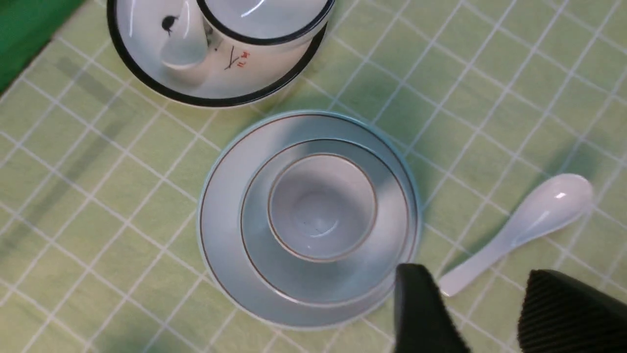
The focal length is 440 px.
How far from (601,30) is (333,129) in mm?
255

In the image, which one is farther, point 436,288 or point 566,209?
point 566,209

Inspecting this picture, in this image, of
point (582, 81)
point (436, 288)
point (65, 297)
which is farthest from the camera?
point (582, 81)

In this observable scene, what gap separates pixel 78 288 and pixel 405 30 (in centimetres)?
34.5

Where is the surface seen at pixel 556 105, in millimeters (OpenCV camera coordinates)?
(206, -66, 380)

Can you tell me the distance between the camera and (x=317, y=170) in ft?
1.17

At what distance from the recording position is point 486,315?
0.36 metres

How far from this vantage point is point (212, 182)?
13.72 inches

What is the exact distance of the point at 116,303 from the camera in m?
0.35

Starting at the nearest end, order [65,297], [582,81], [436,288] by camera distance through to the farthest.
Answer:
[436,288]
[65,297]
[582,81]

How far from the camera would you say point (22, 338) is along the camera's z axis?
1.140ft

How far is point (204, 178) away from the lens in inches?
14.45

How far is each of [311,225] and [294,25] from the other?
15.8 centimetres

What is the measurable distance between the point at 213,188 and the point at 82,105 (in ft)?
0.45

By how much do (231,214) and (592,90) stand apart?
0.32 m

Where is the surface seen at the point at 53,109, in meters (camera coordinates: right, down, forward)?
(-0.218, -0.061, 0.371)

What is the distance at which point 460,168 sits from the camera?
1.220 ft

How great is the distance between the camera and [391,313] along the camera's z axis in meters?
0.35

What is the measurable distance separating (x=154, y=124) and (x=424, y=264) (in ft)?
0.83

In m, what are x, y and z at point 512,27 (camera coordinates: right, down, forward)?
(0.172, -0.135, 0.388)

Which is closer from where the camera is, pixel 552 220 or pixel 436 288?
pixel 436 288

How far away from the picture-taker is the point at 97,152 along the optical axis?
36.8 cm
